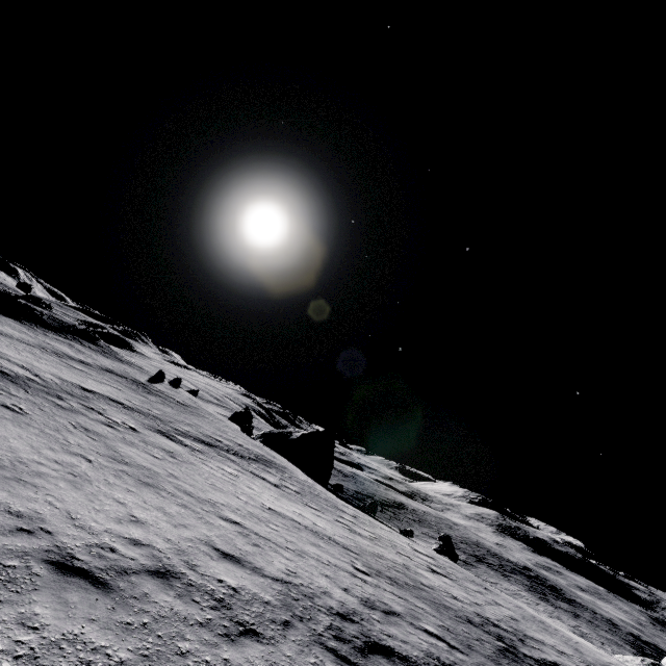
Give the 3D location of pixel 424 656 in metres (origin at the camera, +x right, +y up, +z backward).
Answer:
(2.53, -8.98, -9.25)

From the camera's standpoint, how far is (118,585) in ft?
20.3

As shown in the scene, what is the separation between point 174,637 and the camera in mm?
5668

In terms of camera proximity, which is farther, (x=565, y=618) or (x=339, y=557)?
(x=565, y=618)

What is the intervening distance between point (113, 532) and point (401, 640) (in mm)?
8333

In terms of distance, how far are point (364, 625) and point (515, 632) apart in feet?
36.2

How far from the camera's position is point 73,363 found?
28703 millimetres

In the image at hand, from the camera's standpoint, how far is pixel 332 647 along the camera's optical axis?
7.57 meters

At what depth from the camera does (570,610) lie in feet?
187

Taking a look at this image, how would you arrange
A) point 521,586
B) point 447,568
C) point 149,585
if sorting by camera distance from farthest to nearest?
point 521,586
point 447,568
point 149,585

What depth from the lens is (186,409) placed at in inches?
1341

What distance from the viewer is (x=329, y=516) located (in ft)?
64.7

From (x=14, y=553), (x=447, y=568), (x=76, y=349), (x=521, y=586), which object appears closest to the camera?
(x=14, y=553)

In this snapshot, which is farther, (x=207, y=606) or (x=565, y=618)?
(x=565, y=618)

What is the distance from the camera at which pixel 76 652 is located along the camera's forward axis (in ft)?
15.1

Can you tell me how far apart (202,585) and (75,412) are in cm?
1216

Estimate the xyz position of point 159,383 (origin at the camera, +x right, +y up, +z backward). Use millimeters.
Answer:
(-22113, -6441, -42500)

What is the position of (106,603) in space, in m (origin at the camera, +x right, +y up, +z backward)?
(-3.86, -4.60, -5.67)

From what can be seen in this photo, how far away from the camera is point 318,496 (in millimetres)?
24125

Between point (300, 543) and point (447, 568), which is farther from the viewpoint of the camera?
point (447, 568)

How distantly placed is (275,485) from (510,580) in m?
61.1

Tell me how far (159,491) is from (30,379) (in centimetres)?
1176

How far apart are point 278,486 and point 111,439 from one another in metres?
10.4
